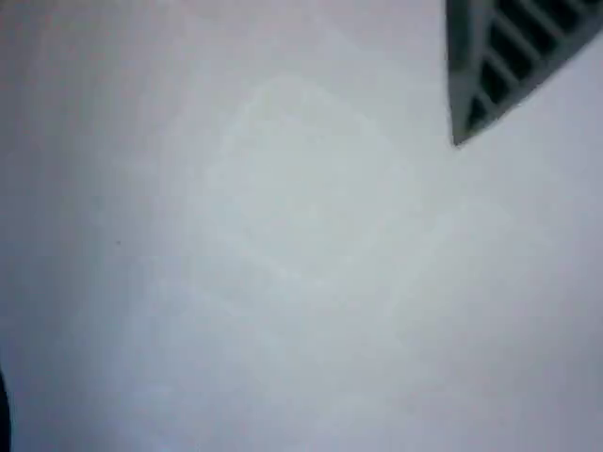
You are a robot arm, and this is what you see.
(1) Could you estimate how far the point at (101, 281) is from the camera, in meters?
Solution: 0.243 meters
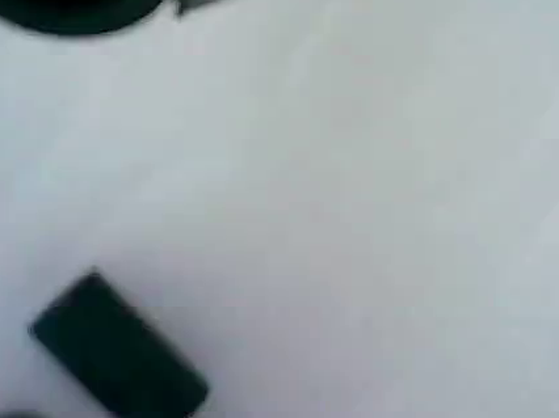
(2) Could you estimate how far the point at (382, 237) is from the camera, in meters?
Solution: 0.274 meters
